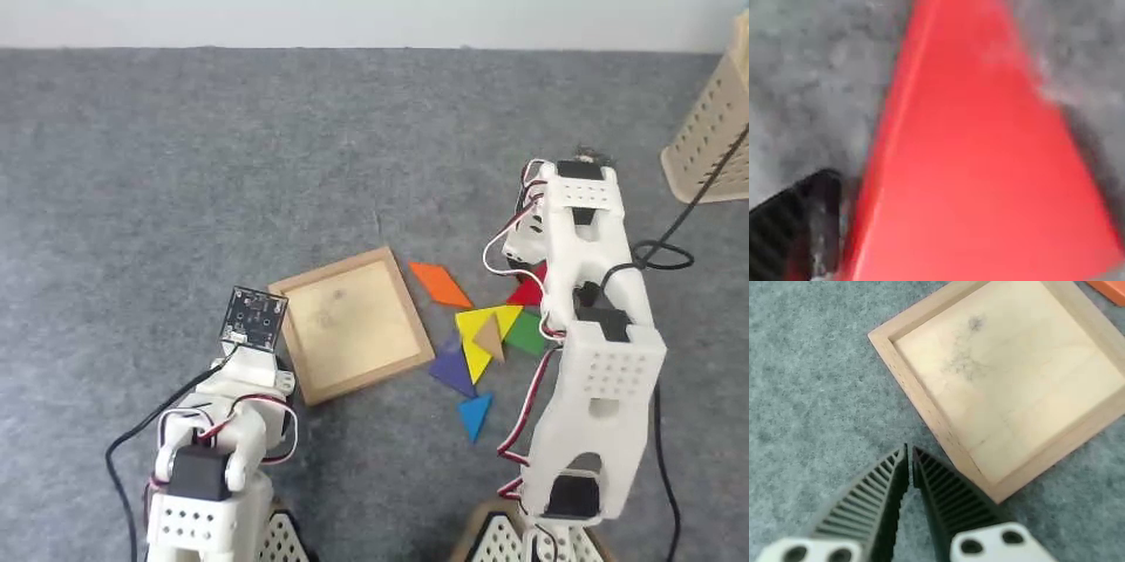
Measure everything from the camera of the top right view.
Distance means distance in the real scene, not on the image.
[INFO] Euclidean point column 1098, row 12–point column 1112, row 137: 23 millimeters
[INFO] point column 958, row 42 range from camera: 97 millimeters
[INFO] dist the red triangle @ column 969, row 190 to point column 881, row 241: 16 millimeters
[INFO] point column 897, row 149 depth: 102 millimeters
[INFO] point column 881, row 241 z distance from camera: 109 millimeters
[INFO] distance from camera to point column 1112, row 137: 112 millimeters
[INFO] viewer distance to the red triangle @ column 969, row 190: 108 millimeters
